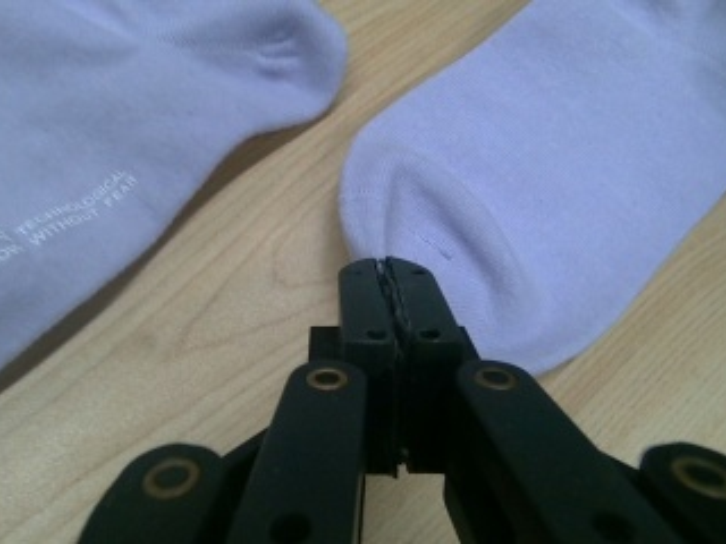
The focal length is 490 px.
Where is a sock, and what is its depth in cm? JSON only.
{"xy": [538, 173], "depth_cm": 13.6}
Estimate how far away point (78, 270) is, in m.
0.114
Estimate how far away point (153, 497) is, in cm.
5.4
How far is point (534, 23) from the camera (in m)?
0.158
